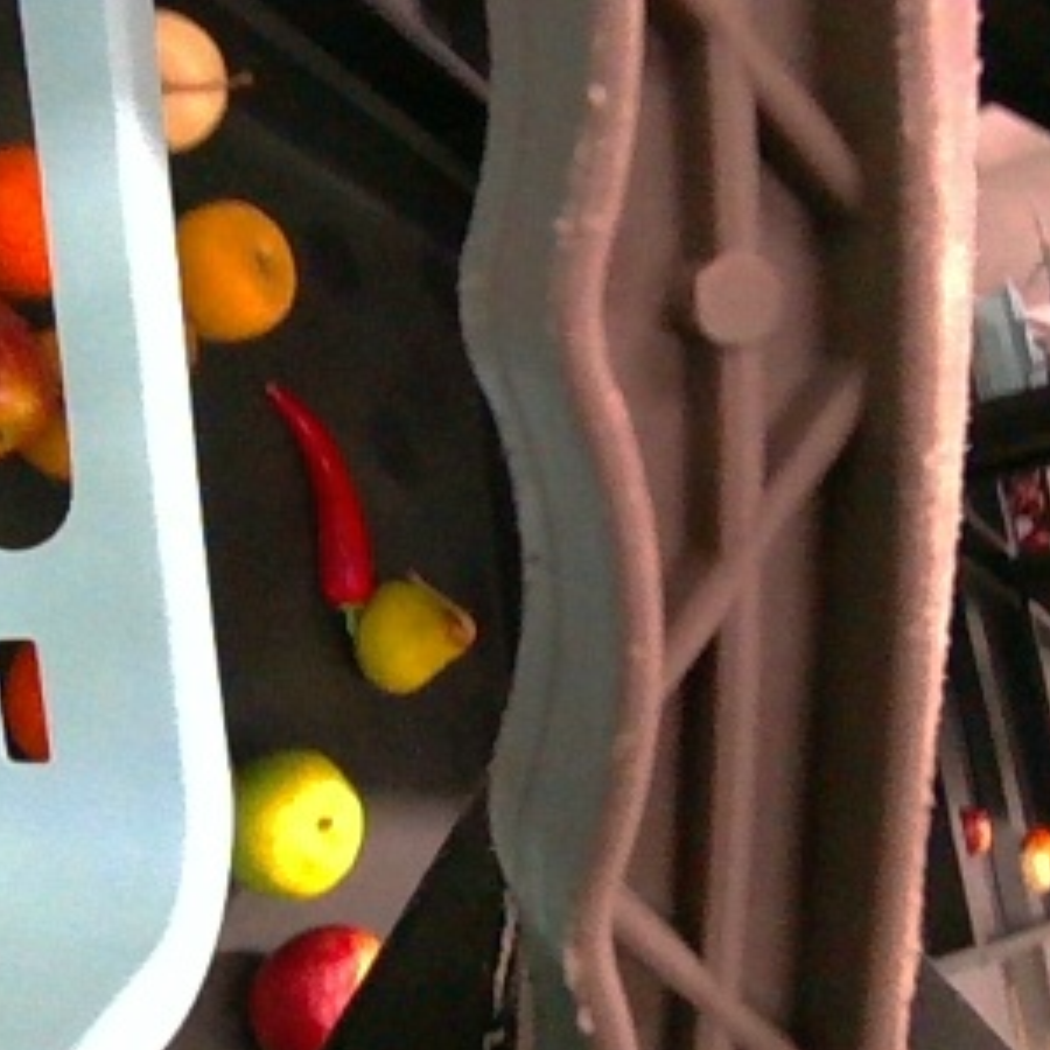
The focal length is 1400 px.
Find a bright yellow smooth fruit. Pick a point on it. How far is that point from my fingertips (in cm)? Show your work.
Where the fingertips would meet: pixel (610, 808), depth ≈ 10.2 cm
Bright yellow smooth fruit: pixel (299, 813), depth ≈ 73.2 cm
Ahead = object depth - fingertip depth = 73.2 - 10.2 = 63.0 cm
Right of the fingertips ≈ -10.8 cm
Down from the fingertips ≈ 13.6 cm
Straight-line distance = √(ahead² + right² + down²) = √(63.0² + (-10.8)² + 13.6²) = 65.3 cm
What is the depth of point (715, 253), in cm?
6.3
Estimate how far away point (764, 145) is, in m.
0.064
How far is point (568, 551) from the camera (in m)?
0.064
